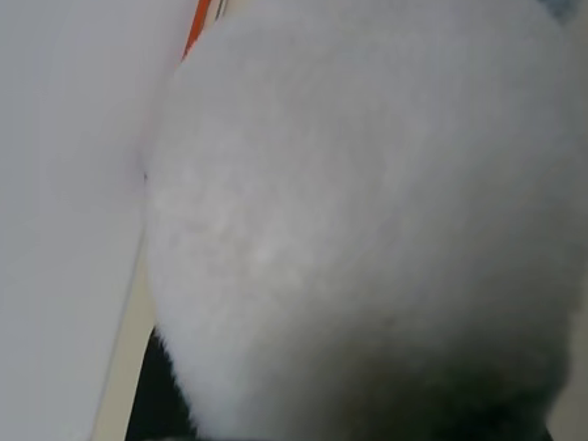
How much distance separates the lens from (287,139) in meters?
0.09

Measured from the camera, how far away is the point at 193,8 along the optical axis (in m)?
0.49

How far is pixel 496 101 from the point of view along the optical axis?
0.315 feet

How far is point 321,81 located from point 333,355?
4.9 centimetres

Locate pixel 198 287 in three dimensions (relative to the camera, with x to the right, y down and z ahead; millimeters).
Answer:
(-17, 12, 92)

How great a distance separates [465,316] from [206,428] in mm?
50

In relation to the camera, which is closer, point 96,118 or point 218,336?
point 218,336

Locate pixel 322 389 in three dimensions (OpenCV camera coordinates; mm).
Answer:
(5, 28, 88)

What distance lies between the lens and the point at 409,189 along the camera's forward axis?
8.9cm

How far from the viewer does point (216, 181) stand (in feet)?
0.30

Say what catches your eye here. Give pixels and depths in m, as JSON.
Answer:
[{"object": "plush toy", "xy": [364, 207], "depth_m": 0.088}]

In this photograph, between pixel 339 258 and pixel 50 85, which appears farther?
pixel 50 85

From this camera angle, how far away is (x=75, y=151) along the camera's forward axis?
476mm

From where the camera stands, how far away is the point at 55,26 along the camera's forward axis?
429 mm

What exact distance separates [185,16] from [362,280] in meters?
0.47

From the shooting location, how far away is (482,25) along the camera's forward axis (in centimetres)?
10.3

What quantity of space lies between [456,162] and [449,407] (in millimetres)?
41
